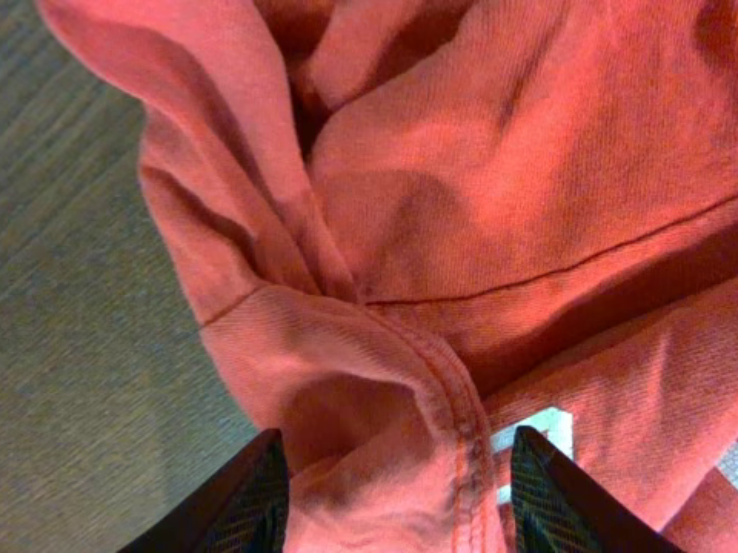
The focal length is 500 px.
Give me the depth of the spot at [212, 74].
around 4.0 inches
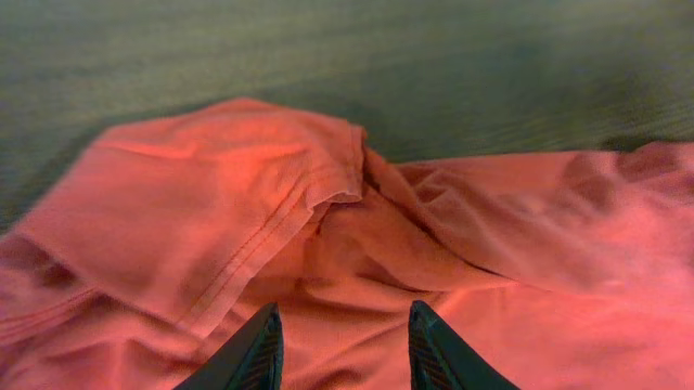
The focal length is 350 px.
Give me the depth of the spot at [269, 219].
around 7.6 inches
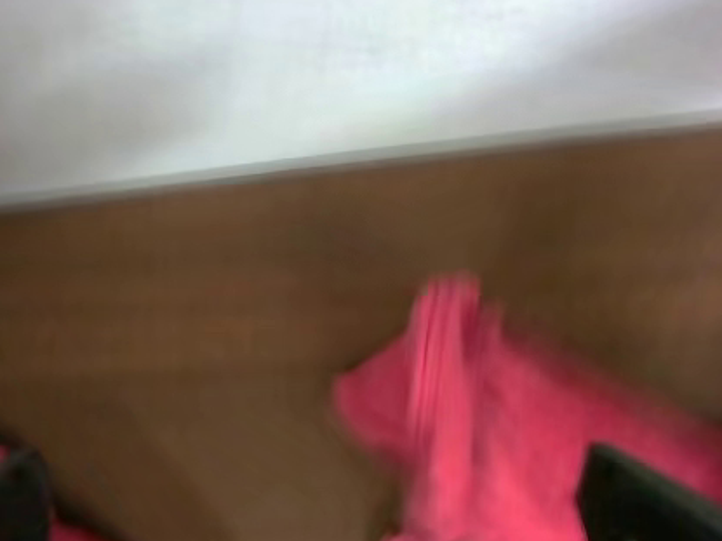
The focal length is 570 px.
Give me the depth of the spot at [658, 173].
around 16.5 inches
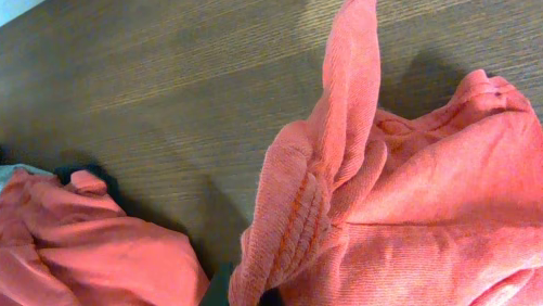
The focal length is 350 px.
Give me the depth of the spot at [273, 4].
around 11.1 inches
